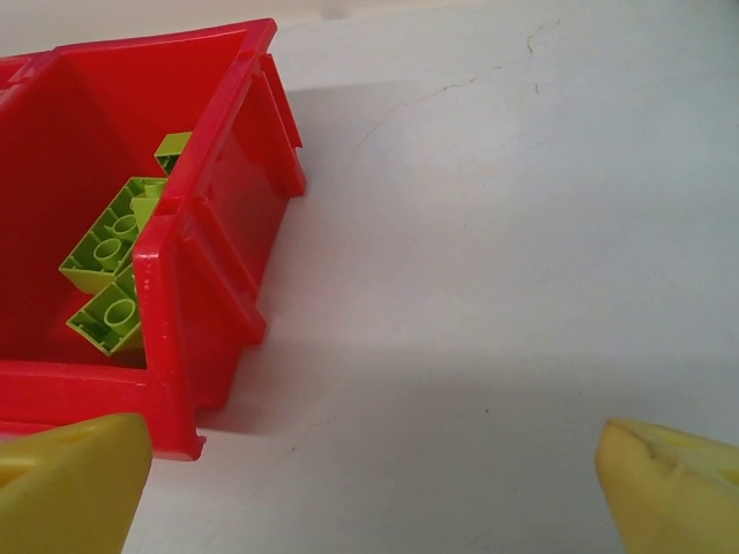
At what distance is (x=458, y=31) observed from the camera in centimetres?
33.2

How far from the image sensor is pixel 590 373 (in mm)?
160

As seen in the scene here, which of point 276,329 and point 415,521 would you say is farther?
point 276,329

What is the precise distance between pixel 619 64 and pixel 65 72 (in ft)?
1.007

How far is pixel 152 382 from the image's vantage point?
0.132 m

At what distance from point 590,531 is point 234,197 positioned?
16.6 centimetres

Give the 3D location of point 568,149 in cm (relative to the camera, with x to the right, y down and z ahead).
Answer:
(10.4, -6.6, 23.3)

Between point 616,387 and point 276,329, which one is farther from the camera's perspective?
point 276,329

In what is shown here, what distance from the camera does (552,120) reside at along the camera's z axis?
0.819ft

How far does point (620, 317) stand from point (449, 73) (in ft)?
0.659

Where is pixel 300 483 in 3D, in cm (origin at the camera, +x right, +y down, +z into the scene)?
(-2.3, 7.0, 15.4)

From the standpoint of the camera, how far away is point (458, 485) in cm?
14.5

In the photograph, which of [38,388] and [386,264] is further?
[386,264]

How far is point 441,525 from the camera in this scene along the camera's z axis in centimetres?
13.9

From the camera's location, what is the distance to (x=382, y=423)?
0.162 metres

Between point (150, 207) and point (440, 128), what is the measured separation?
0.533ft

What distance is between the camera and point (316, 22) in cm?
38.5

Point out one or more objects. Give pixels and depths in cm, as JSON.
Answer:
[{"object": "red plastic tray", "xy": [218, 221], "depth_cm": 14.5}]
